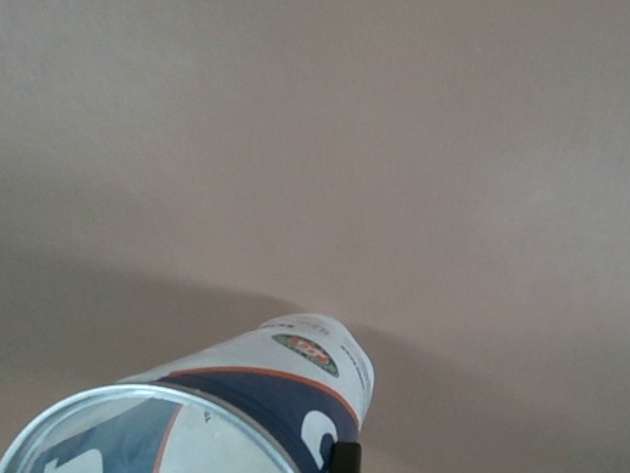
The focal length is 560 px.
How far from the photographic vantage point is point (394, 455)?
36.1 cm

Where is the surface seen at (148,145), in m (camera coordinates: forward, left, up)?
(0.359, 0.102, 0.055)

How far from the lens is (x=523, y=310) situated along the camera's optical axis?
0.350 meters

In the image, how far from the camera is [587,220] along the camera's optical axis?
1.131 ft

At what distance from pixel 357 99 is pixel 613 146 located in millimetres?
165

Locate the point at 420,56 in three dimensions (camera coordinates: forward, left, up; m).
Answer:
(0.345, -0.065, 0.110)

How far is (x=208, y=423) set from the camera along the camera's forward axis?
212 mm

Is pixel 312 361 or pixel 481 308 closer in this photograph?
pixel 312 361

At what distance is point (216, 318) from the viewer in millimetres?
363

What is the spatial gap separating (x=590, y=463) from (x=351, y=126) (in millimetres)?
278

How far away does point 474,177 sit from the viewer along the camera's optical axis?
0.347 m

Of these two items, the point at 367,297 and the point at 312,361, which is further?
the point at 367,297

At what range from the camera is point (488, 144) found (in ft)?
1.135

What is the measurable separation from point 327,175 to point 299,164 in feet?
0.060

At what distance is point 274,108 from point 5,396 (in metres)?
0.259

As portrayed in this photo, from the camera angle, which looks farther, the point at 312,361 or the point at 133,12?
the point at 133,12

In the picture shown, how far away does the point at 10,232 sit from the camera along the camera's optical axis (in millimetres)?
368
